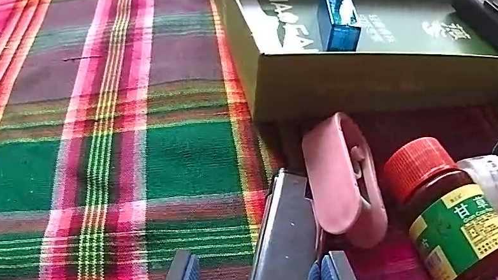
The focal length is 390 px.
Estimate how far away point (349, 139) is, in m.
0.144
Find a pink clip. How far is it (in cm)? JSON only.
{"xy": [344, 175], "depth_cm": 13.1}
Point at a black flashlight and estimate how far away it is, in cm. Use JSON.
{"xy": [493, 23], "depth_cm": 23.2}
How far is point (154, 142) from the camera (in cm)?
16.2
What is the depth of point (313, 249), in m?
0.126
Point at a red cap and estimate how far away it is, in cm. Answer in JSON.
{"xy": [420, 166], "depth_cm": 13.3}
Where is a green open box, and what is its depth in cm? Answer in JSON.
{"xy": [417, 85], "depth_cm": 17.2}
